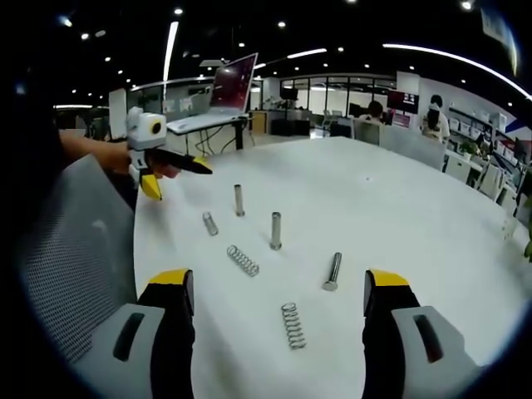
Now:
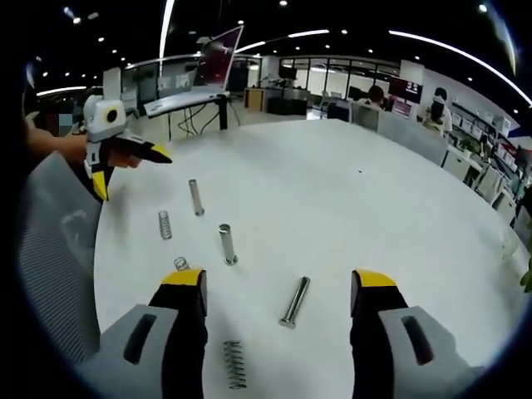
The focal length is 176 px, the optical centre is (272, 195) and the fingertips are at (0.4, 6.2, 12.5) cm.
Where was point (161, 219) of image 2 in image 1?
[206, 219]
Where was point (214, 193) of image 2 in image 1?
[249, 199]
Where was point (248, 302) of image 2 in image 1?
[294, 275]
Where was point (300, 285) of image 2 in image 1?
[334, 259]
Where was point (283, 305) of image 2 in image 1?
[323, 274]
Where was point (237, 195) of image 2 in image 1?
[270, 200]
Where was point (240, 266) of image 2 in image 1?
[284, 250]
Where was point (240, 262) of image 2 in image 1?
[283, 248]
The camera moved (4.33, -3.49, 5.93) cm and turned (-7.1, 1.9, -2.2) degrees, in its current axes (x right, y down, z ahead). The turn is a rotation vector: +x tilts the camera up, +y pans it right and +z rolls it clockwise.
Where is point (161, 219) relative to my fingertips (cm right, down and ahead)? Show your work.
Match in image 1: (206, 219)
Lens distortion: too large to triangulate
Depth by eye ~ 23.0 cm
Right of the camera ~ -17.1 cm
Down from the camera ~ 3.7 cm
From the fingertips = (right, down, depth) - fingertips = (-17.1, 3.7, 23.0) - (0.4, 6.2, 12.5) = (-17.5, -2.5, 10.5) cm
If I closed now, would that point be between the fingertips? no
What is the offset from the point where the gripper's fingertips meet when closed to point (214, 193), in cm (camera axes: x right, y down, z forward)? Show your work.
Match in image 1: (249, 199)
Lens distortion: too large to triangulate
Depth by eye ~ 30.4 cm
Right of the camera ~ -10.5 cm
Down from the camera ~ -0.4 cm
From the fingertips = (right, down, depth) - fingertips = (-10.5, -0.4, 30.4) - (0.4, 6.2, 12.5) = (-10.9, -6.6, 17.9) cm
If I closed now, would that point be between the fingertips? no
